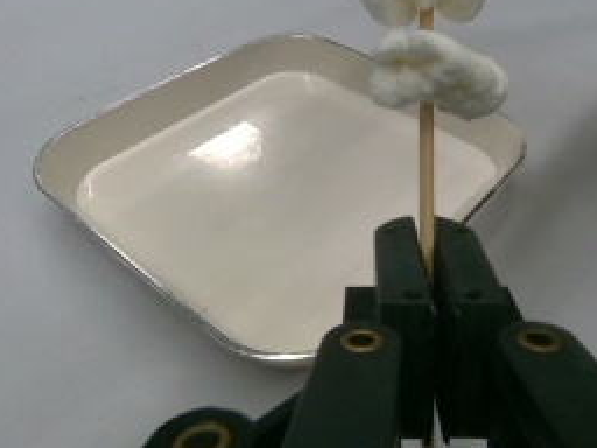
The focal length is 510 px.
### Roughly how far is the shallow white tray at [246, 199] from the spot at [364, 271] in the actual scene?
Somewhere around 0.059 metres.

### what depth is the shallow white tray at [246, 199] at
Maybe 0.202 metres.

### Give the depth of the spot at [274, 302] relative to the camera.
The camera is 0.166 metres from the spot at [274, 302].

